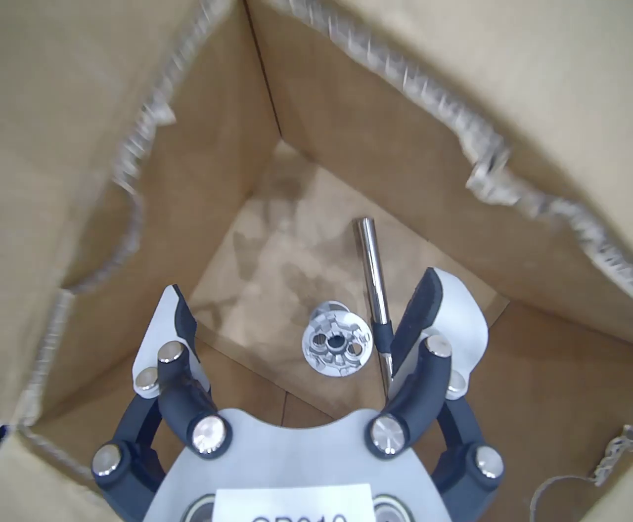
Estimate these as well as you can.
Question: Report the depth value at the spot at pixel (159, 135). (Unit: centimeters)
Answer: 10.0 cm.

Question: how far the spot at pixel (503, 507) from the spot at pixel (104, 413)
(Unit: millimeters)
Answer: 282 mm.

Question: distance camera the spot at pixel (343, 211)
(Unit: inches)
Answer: 9.3 in.

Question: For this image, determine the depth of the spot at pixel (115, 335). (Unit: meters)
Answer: 0.154 m.

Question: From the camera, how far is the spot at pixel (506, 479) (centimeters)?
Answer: 16.3 cm.

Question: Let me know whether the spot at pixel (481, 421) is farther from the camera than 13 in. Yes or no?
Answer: No.

